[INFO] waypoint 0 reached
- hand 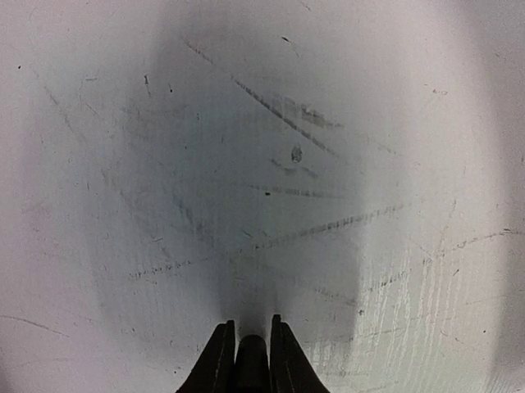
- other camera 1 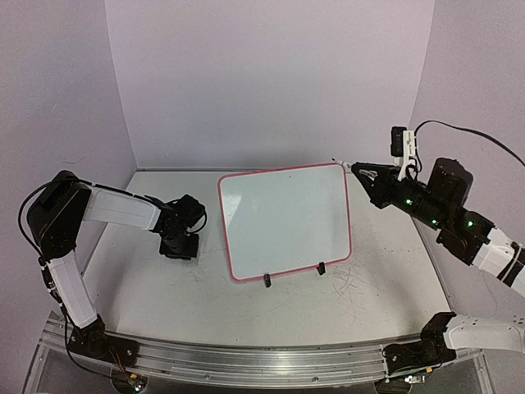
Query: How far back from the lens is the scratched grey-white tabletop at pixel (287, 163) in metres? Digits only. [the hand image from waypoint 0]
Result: 0.095
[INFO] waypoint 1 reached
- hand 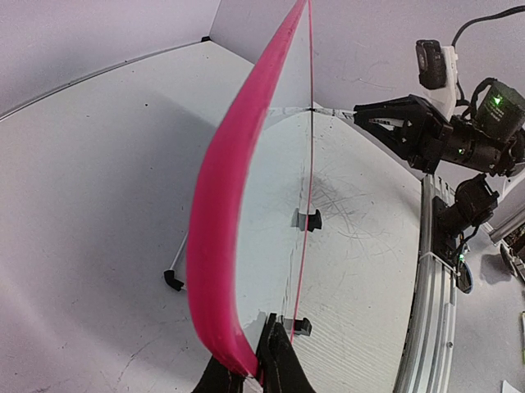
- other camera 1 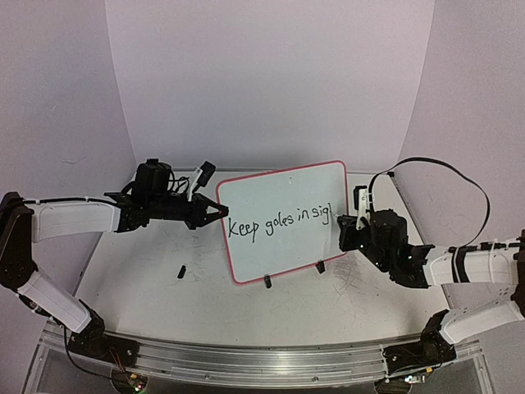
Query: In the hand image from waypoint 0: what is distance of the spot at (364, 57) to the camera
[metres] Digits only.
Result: 0.090
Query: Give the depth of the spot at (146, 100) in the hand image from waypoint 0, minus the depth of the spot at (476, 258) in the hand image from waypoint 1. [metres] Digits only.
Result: -0.436
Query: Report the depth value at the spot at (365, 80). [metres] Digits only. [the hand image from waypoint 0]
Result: 0.091
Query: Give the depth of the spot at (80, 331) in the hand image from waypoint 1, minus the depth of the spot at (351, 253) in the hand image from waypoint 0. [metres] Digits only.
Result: 0.115
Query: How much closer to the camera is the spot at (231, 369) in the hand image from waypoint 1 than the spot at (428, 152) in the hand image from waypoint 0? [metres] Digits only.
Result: 0.029
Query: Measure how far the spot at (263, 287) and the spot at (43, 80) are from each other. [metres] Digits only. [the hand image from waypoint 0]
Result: 0.136
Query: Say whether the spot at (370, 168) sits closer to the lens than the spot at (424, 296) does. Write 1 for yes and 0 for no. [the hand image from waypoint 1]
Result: 0
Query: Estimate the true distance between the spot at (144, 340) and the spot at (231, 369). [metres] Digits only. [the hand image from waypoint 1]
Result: 0.222
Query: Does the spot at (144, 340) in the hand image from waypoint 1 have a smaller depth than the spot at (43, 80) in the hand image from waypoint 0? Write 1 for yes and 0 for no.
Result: 0
